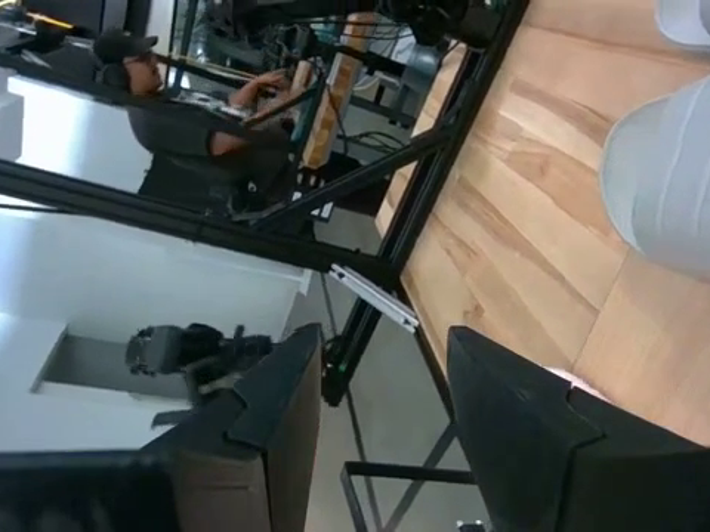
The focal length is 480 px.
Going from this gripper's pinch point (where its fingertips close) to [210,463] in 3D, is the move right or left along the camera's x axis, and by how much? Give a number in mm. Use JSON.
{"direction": "left", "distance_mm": 20}

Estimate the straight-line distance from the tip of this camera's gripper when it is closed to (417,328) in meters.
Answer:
0.555

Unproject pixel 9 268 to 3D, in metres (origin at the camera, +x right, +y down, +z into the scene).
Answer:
(-2.905, 0.018, 3.978)

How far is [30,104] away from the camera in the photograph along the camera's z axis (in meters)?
4.014

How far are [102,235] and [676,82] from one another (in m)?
4.351

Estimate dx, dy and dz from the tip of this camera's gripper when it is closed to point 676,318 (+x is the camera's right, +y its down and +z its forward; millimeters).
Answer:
(173, 12, 164)

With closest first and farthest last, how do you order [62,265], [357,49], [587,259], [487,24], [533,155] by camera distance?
[587,259] → [533,155] → [487,24] → [357,49] → [62,265]

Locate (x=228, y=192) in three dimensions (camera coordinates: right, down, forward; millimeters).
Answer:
(-481, -279, 1822)

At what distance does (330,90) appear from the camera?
1.589 meters

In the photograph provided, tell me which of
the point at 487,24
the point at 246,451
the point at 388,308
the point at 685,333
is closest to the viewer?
the point at 246,451

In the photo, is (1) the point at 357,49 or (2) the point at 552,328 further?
(1) the point at 357,49

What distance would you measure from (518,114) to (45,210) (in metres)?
0.591

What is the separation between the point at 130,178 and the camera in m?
4.447

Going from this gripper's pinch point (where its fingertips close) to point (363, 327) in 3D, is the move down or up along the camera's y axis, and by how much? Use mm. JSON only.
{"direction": "down", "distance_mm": 83}

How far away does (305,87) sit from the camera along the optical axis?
171.3 centimetres

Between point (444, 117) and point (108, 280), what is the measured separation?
422.4 centimetres

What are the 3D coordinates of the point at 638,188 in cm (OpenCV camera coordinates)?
(14.6, -4.0, 24.8)

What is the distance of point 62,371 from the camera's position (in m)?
4.182

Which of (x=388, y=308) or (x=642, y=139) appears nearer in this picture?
(x=642, y=139)

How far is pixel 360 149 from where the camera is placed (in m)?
1.769

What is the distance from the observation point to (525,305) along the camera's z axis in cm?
45.8

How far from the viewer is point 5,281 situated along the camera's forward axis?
13.208ft

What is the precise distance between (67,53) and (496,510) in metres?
2.273

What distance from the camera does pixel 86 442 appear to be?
3.602 metres

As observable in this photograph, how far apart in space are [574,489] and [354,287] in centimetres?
64.1

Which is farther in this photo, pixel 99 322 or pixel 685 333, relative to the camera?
pixel 99 322

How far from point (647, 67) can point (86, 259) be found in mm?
4475
